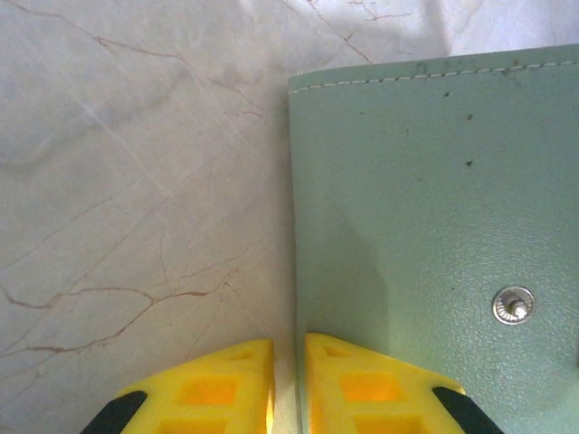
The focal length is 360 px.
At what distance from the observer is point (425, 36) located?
0.116m

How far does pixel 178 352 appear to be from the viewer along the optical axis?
79 mm

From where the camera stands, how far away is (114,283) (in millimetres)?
70

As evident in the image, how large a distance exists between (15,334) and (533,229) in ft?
0.329

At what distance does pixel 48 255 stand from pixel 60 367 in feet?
0.071

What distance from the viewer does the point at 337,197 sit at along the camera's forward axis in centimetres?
8.0

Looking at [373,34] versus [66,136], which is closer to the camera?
[66,136]

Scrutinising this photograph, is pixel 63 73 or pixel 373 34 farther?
pixel 373 34

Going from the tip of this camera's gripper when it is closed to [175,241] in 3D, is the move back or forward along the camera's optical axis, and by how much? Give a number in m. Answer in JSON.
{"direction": "back", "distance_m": 0.017}

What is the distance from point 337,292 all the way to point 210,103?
0.052 meters

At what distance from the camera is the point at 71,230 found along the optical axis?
64mm

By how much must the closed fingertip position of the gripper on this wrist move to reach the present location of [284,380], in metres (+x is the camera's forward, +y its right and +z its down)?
(0.005, -0.001, 0.010)

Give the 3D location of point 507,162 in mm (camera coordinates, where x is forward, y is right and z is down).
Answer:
(71, 45, -11)

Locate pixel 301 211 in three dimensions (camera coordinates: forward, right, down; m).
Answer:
(0.086, 0.004, -0.002)

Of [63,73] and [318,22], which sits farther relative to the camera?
[318,22]

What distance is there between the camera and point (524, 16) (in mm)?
154

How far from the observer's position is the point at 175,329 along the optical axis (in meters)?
0.078

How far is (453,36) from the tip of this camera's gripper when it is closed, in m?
0.121

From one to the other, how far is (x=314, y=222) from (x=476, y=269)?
0.036m

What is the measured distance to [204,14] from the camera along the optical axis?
0.073m

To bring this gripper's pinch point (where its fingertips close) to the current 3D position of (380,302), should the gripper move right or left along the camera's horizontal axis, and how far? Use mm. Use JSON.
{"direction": "right", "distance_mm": 21}

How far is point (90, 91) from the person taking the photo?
0.063m

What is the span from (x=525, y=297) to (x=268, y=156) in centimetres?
6.5

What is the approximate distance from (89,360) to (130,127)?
46mm

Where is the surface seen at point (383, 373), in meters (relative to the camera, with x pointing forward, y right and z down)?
(0.069, 0.019, 0.031)
